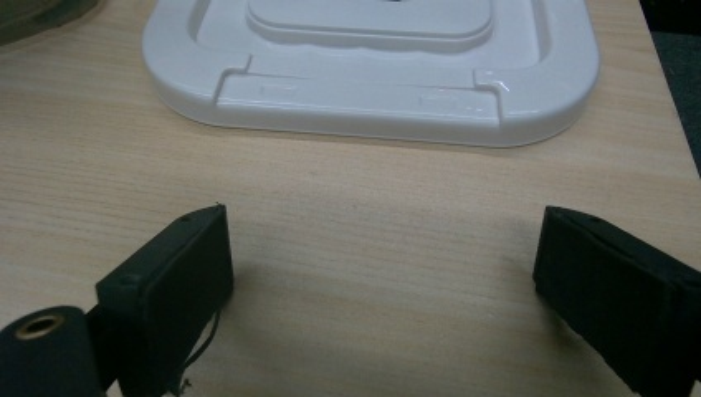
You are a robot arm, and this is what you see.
Input: Could you estimate how far the spot at pixel column 460, row 88 is from the camera? Measure in centimeters. Answer in JSON.
Output: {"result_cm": 12.2}
Input: Say the depth of the spot at pixel column 386, row 199. Measure in centimeters. Answer in JSON.
Output: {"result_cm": 11.6}
Input: distance the spot at pixel column 386, row 199 and the spot at pixel column 333, row 192
Measure in centimeters. Answer in JSON.
Output: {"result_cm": 1.7}
Input: Is it the case that the spot at pixel column 627, row 20 lies farther from the camera than the spot at pixel column 553, row 110? Answer in JSON.
Output: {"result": true}
